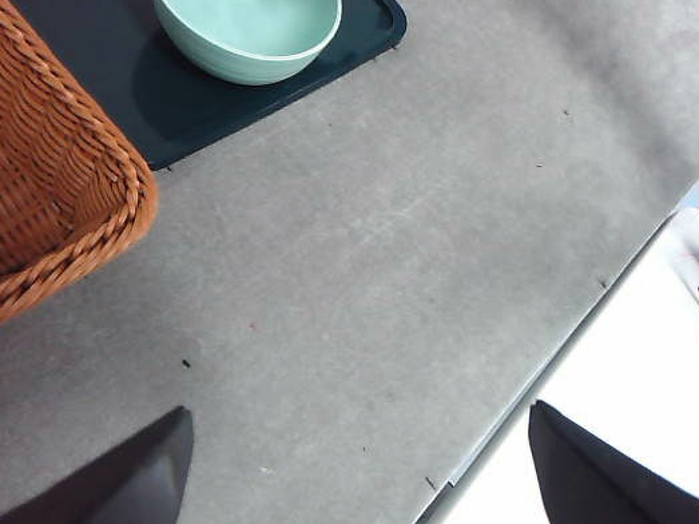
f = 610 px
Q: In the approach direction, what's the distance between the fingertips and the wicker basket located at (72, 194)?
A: About 21.2 centimetres, forward only.
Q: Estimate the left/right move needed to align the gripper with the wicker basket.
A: My estimate is 15.4 centimetres left.
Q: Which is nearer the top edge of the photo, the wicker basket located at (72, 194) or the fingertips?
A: The wicker basket located at (72, 194) is nearer the top of the photo than the fingertips.
